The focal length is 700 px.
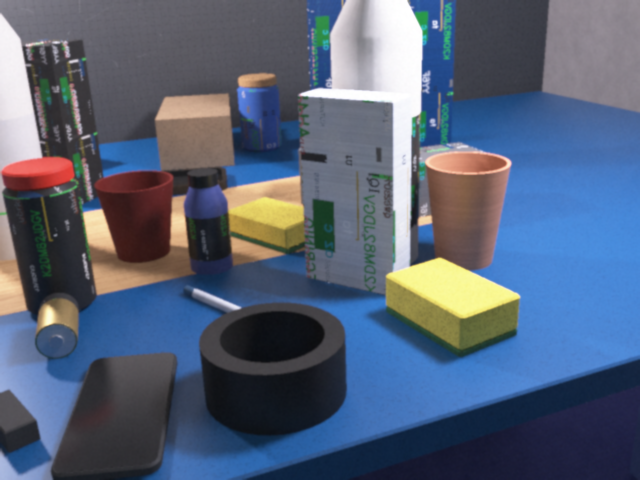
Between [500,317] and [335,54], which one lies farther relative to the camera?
[335,54]

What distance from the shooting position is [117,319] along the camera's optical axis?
64.3 centimetres

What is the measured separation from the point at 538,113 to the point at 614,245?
715 millimetres

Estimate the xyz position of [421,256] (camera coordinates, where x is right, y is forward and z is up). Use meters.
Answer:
(0.109, 0.754, -0.018)

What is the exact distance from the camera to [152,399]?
0.506 meters

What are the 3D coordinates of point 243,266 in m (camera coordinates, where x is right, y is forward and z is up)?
(-0.081, 0.746, -0.028)

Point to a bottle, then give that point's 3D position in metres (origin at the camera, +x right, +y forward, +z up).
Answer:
[207,223], at (-0.114, 0.708, 0.017)

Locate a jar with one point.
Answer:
(259,112)

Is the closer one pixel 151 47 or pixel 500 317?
pixel 500 317

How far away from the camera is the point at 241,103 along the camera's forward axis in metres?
1.180

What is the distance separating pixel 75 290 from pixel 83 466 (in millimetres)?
237

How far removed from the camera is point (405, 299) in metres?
0.605

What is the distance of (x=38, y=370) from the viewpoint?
22.23 inches

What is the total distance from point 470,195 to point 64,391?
0.400 metres

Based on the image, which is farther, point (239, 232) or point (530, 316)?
point (239, 232)

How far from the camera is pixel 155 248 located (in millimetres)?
764

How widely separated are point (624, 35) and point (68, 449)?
138.83 inches

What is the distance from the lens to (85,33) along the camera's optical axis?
4.059 feet

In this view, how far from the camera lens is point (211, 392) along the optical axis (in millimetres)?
488
